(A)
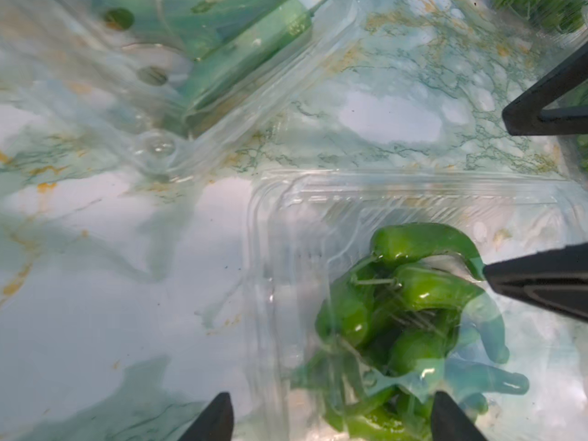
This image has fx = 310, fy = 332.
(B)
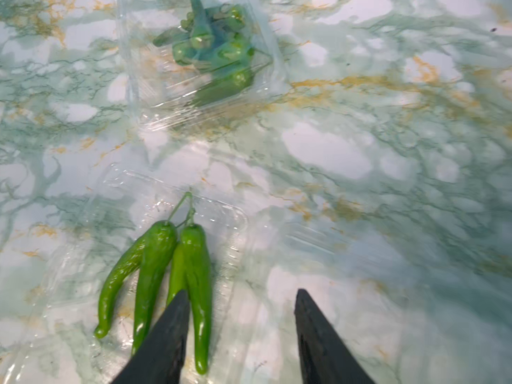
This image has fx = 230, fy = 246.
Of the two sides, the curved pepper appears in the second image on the left.
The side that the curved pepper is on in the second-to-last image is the right.
